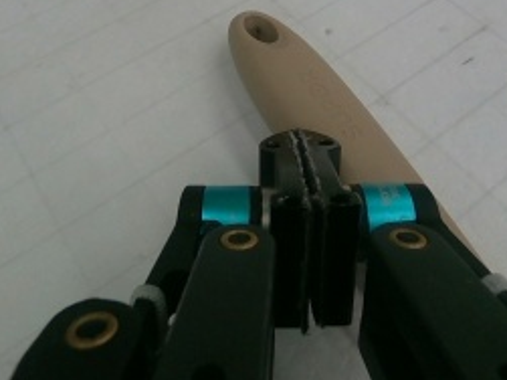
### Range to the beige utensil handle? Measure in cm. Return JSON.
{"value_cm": 11.6}

